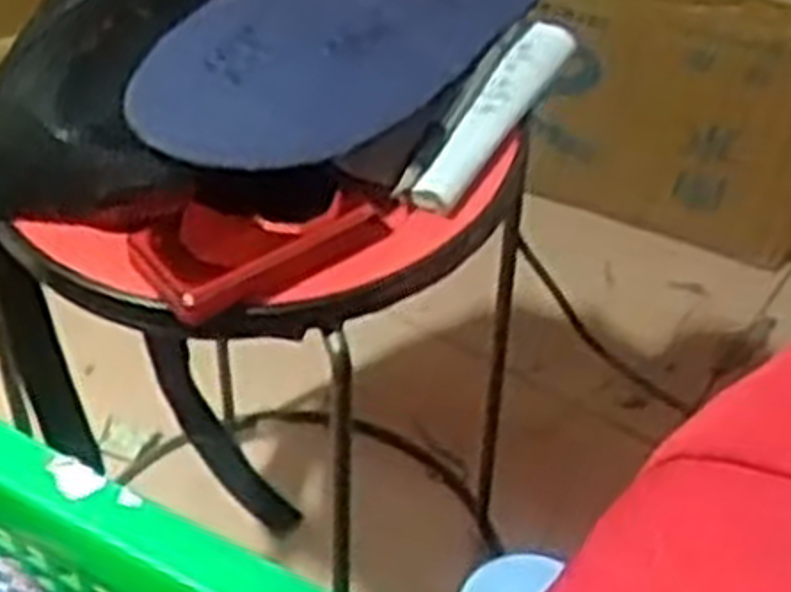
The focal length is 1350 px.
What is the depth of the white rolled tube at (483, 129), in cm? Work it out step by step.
Edge pixels: (560, 25), (427, 210)
Physical size: about 11.4 cm
Apparent size = sqrt((560 - 427)^2 + (210 - 25)^2) = 228 px
Depth = focal length * physical size / apparent size = 1350 * 11.4 / 228 = 67.5 cm
